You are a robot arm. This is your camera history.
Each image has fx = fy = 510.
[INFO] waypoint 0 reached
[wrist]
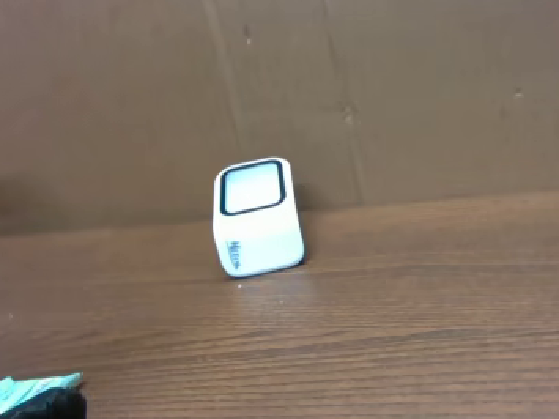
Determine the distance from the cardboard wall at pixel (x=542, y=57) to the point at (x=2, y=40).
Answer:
693 millimeters
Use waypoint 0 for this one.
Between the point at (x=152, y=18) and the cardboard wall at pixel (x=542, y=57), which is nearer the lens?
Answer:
the cardboard wall at pixel (x=542, y=57)
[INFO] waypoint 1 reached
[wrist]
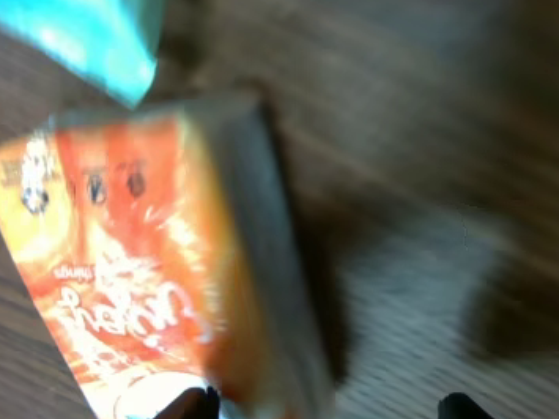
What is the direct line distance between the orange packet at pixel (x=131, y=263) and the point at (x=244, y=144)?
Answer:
28 millimeters
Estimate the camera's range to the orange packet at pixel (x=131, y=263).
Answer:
89 millimeters
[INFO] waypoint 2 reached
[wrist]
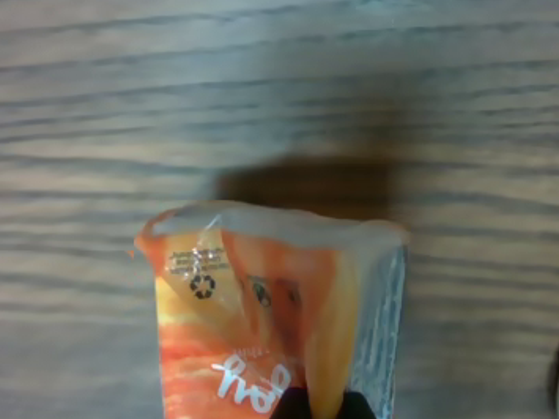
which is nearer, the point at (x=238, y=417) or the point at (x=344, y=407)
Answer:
the point at (x=344, y=407)
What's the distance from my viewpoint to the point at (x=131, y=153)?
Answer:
138 millimeters
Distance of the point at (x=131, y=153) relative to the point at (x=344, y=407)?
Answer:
87 millimeters
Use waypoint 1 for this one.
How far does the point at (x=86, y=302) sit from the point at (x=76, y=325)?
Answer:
7 millimeters
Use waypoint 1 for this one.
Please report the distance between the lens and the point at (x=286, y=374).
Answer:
94 millimeters
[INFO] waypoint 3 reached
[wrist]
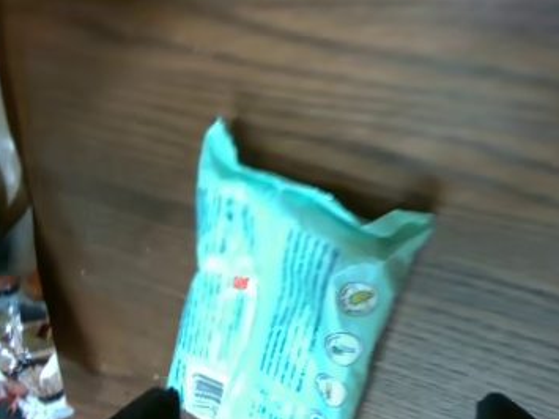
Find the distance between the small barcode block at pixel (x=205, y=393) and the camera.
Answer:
201 millimeters
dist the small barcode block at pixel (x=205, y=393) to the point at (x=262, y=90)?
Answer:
117 millimeters
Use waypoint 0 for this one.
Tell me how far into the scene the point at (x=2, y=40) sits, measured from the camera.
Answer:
744 millimeters
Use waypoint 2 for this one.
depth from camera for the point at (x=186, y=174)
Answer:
137 millimeters
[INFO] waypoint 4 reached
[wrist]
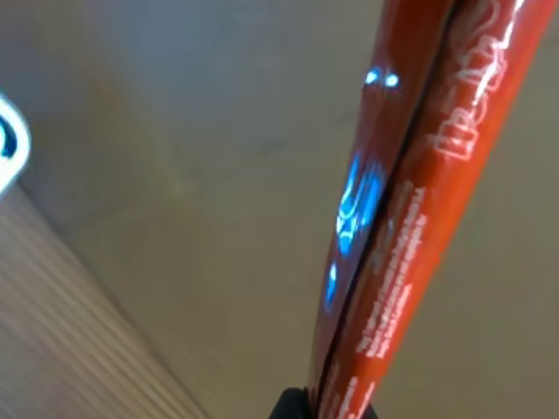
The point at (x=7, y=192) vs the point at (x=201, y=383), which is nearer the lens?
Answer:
the point at (x=7, y=192)
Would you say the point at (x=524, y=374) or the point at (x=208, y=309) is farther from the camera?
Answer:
the point at (x=208, y=309)
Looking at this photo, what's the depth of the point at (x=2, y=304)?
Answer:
342 millimeters
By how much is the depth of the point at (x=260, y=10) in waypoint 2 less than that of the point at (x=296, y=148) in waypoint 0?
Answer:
527 millimeters
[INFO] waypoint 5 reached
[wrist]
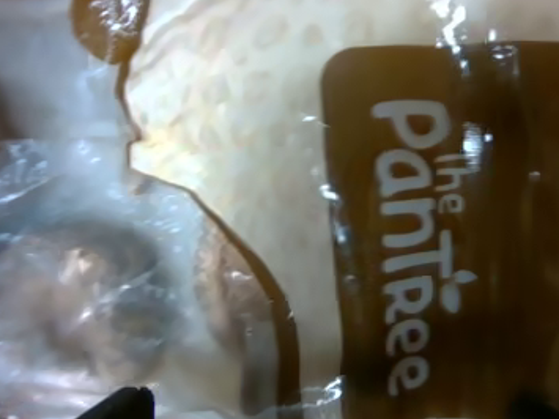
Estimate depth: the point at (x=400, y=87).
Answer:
100 millimeters
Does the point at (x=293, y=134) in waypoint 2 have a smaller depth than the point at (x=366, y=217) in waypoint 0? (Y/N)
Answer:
Y
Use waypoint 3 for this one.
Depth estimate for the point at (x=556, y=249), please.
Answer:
144 millimeters
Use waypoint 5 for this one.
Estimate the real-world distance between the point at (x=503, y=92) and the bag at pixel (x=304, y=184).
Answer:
43 millimeters
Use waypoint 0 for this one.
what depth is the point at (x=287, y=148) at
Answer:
657 millimeters
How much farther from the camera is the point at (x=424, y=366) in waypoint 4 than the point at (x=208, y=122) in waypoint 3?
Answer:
167 millimeters
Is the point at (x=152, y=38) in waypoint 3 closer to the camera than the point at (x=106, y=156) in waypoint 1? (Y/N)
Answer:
N
